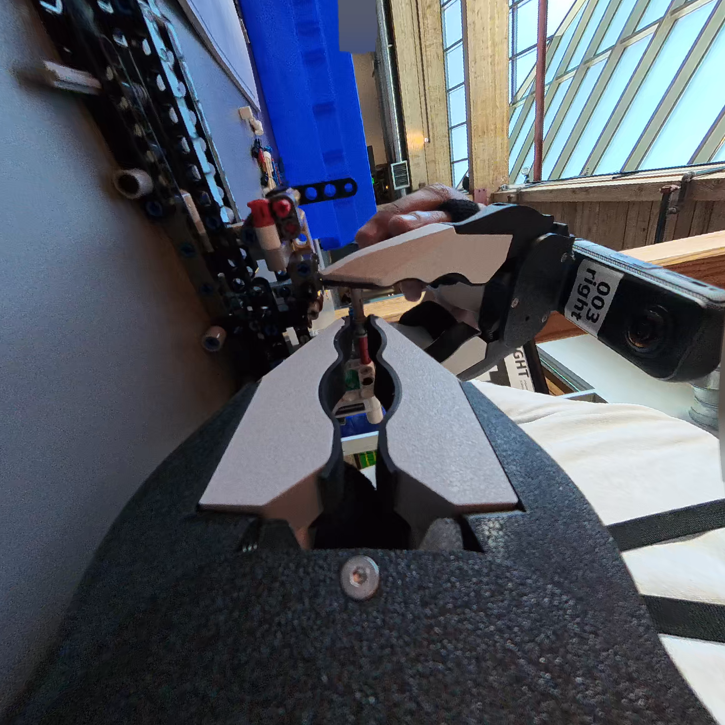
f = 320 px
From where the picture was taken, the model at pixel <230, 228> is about 121 mm away.
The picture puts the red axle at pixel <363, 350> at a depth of 132 mm.
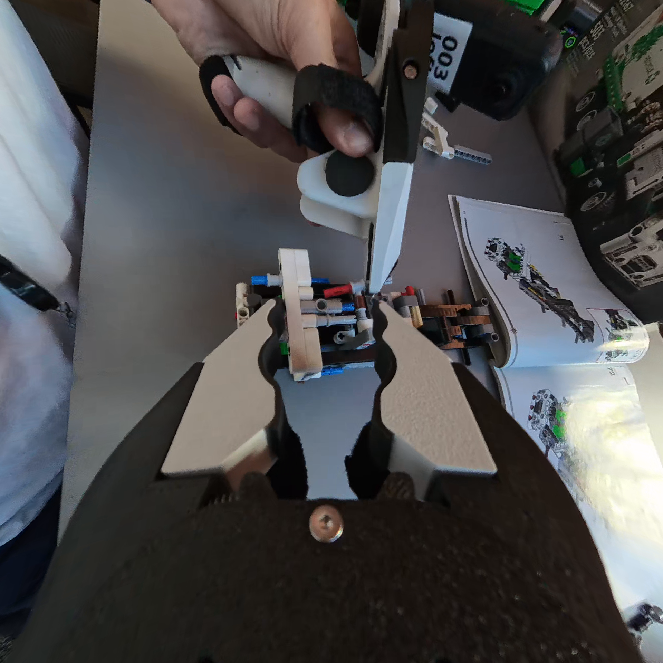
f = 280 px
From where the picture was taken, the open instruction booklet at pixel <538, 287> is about 280 mm away.
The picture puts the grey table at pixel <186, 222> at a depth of 211 mm.
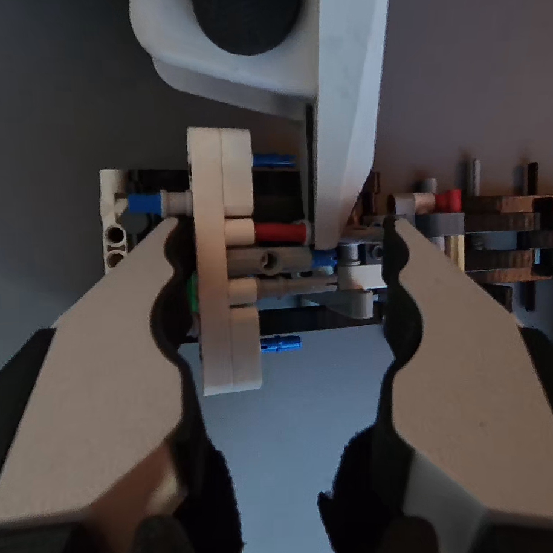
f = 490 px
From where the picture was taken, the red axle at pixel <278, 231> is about 137 mm away.
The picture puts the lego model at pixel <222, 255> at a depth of 130 mm.
